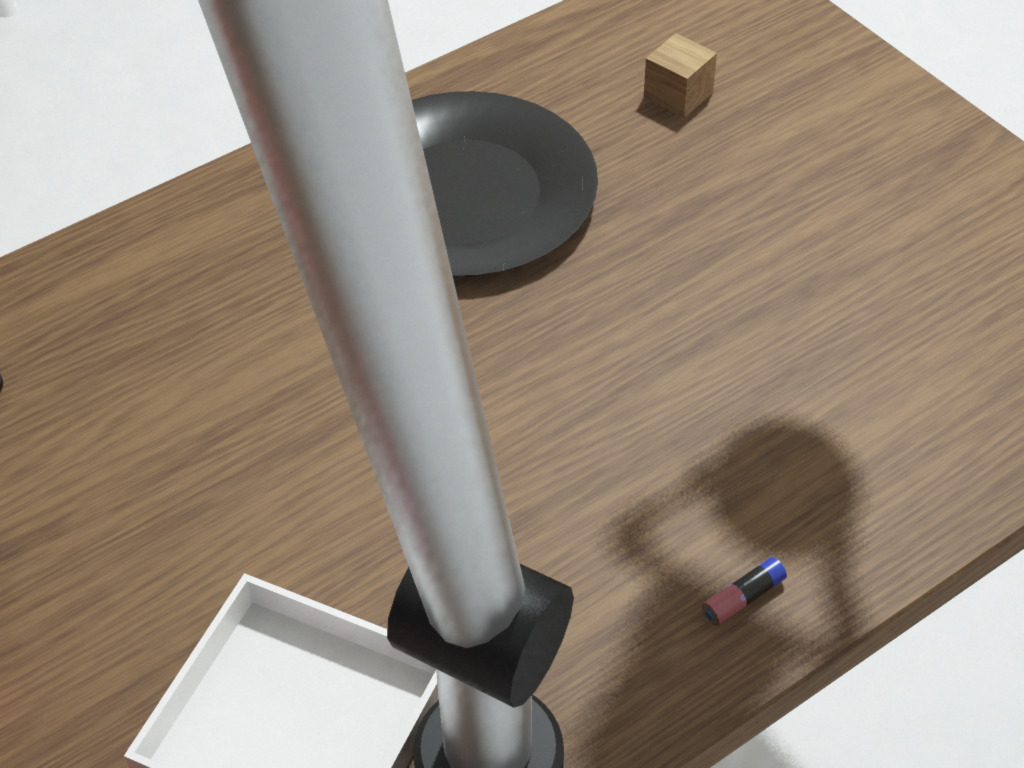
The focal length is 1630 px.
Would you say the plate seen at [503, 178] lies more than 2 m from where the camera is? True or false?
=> false
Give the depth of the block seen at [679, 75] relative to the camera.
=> 1.131 m
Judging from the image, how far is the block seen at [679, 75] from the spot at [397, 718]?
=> 0.511 m
